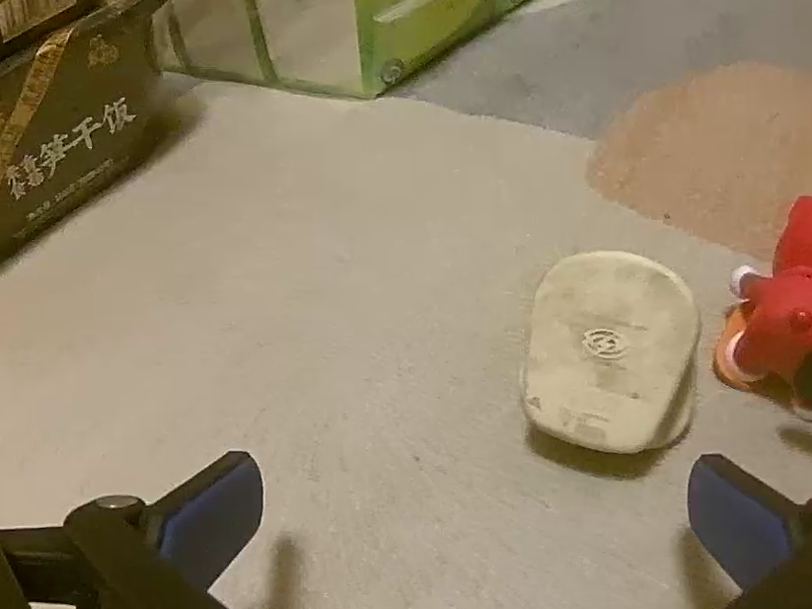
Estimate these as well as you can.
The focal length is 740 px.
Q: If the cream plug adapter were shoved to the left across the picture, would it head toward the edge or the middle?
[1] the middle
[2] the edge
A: 1
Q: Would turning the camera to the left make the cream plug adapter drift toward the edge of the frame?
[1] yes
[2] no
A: 1
